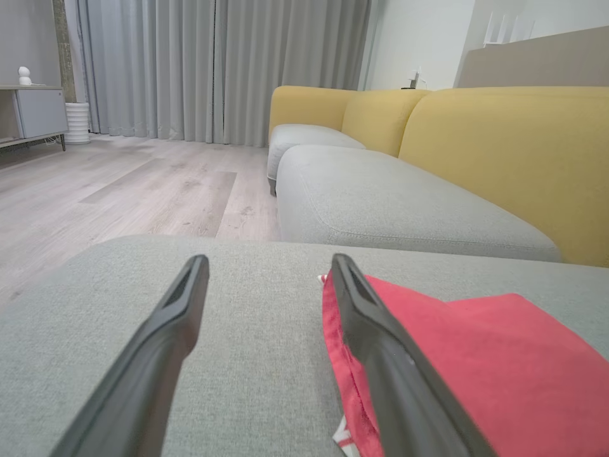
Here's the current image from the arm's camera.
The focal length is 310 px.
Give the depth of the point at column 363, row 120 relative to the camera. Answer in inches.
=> 86.6 inches
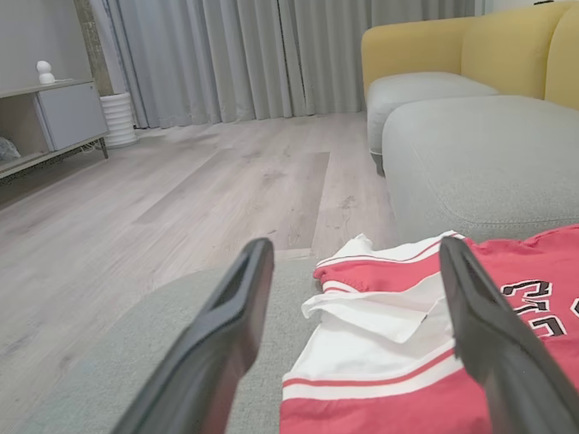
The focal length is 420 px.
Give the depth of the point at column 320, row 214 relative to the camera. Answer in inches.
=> 60.0 inches
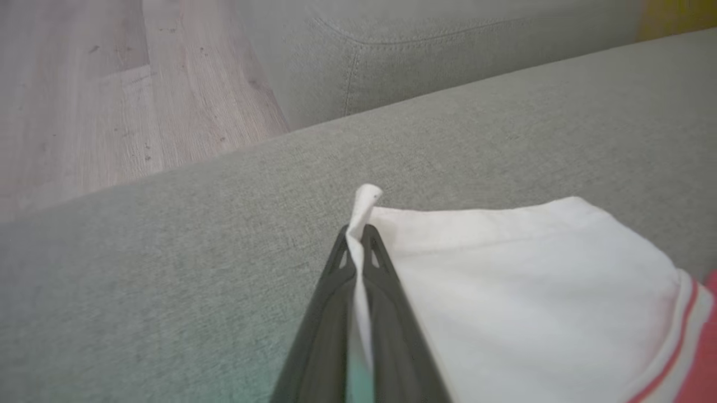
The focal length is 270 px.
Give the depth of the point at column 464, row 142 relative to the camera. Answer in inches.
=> 6.4 inches
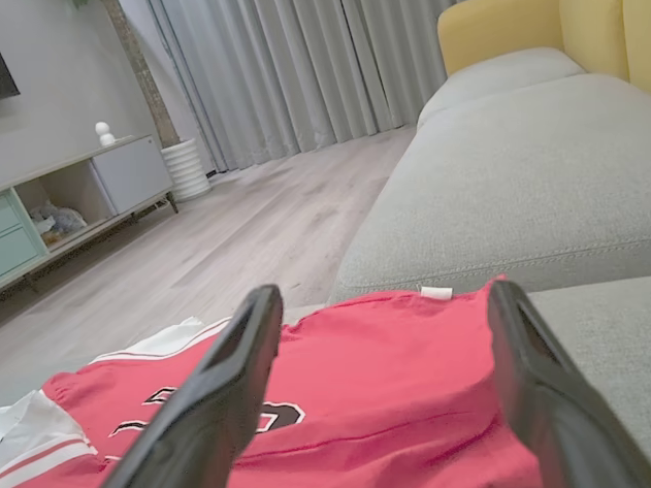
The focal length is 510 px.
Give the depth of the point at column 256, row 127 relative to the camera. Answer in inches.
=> 156.6 inches
